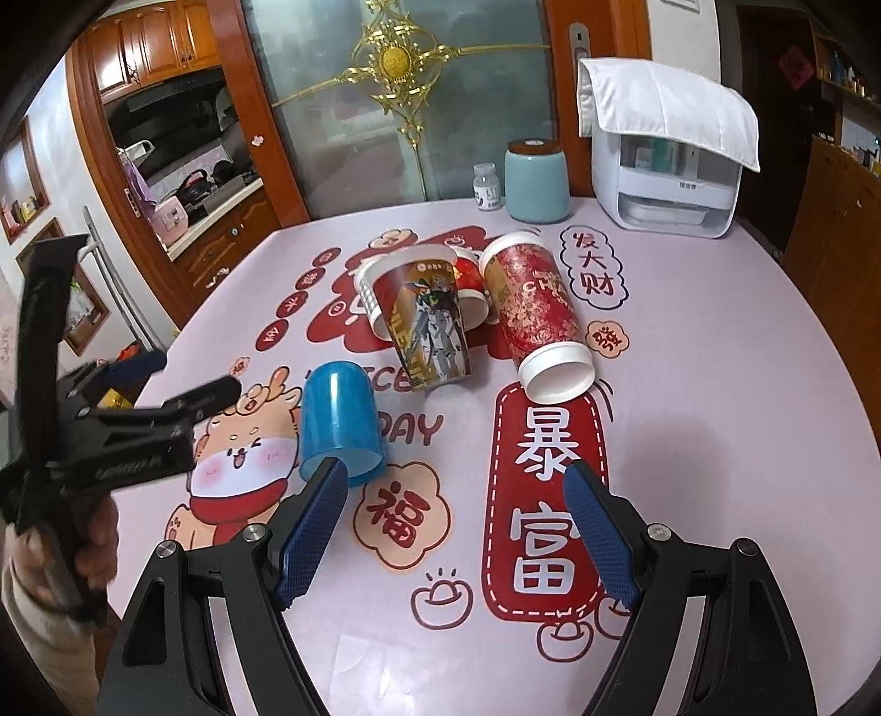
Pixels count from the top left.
**Question:** If the blue cup @ x=341, y=421 were moved slightly leftward in the frame, would it get farther from the red patterned cup @ x=521, y=274 in the image?
A) yes
B) no
**Answer:** A

**Question:** If someone who confuses left with right were asked to point at the object on the right here, which would they point at, the blue cup @ x=341, y=421 or the red patterned cup @ x=521, y=274?
A) the blue cup
B) the red patterned cup
**Answer:** A

